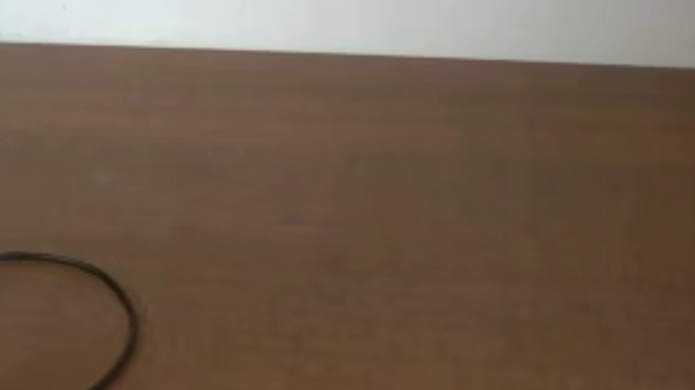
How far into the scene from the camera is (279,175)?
0.47 meters

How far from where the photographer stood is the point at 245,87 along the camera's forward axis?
56.6 centimetres

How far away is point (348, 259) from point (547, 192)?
136 mm

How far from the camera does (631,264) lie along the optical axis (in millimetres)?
413

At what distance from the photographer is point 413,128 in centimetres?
52.3

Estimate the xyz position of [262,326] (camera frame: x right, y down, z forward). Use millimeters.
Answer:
(-40, 60, 357)

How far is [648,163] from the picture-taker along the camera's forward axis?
0.50 metres

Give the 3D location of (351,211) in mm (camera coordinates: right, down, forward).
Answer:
(1, 9, 438)

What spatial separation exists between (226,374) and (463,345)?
0.10 meters

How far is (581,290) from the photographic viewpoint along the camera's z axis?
1.286 ft

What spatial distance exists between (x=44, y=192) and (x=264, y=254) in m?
0.14

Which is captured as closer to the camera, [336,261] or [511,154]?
[336,261]

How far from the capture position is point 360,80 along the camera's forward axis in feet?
1.91

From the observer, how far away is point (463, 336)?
0.36 meters

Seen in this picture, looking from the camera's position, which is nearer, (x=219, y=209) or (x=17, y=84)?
(x=219, y=209)

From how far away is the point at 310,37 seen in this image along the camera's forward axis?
61.0 centimetres

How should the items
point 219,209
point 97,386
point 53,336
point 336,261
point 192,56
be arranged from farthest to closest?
1. point 192,56
2. point 219,209
3. point 336,261
4. point 53,336
5. point 97,386

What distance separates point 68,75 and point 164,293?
0.27m

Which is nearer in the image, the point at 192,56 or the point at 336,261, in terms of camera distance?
the point at 336,261

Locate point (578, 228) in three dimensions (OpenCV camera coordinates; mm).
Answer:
(123, 17, 437)

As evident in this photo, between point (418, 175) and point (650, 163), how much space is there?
0.15 m

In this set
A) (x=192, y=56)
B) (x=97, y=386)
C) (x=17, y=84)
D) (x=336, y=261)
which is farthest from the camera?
(x=192, y=56)

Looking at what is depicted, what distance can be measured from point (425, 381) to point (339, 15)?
345 millimetres
